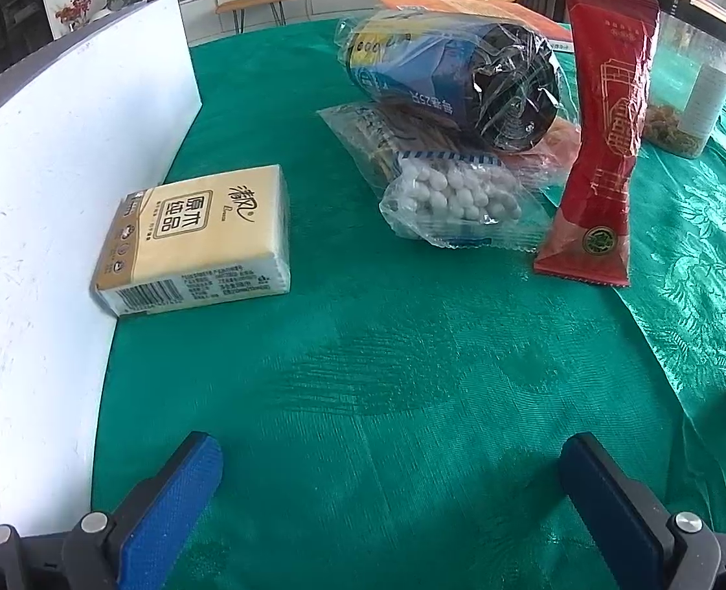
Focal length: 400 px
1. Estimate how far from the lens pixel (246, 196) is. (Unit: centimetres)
14.8
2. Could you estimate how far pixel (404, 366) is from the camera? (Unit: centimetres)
12.8
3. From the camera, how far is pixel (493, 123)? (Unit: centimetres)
14.6
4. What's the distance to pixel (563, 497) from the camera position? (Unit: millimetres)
96
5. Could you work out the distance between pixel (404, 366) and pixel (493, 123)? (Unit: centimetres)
10.3
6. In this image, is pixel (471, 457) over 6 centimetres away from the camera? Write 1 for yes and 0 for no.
1
